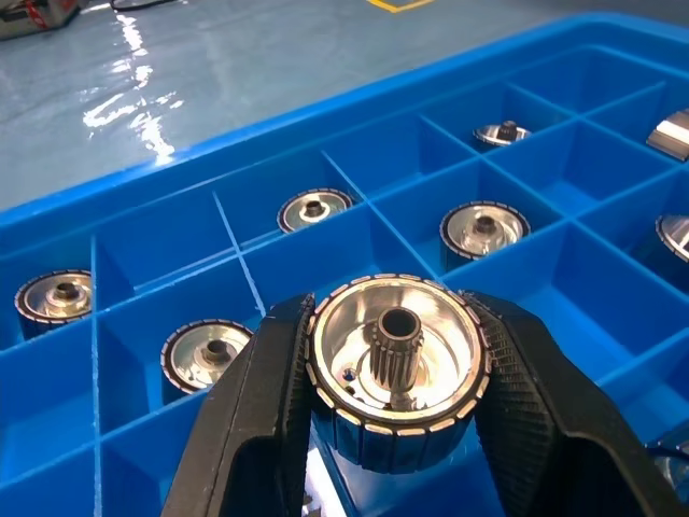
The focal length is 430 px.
Wider than 4.8 cm? I mean the metal rollers. Yes or no?
Answer:
no
How far away from the viewer does the metal rollers sit?
Answer:
7.8 cm
